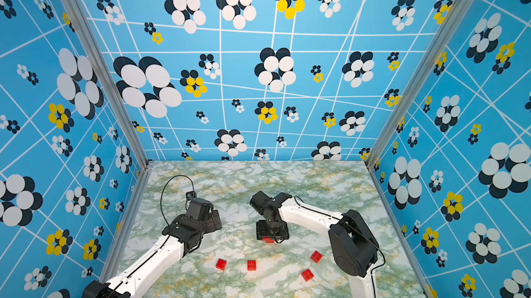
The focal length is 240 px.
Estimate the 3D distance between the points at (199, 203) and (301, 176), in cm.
66.7
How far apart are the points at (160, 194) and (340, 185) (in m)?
0.86
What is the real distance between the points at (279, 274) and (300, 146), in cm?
64.0
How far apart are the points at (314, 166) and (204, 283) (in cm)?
77.8
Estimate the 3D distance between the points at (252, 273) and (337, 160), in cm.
75.1
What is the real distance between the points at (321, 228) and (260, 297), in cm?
39.8
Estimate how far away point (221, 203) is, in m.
1.06
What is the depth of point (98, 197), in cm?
89.0
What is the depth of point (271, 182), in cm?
114.9
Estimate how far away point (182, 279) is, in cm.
85.7
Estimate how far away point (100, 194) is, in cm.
89.9
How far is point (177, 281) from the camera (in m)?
0.85
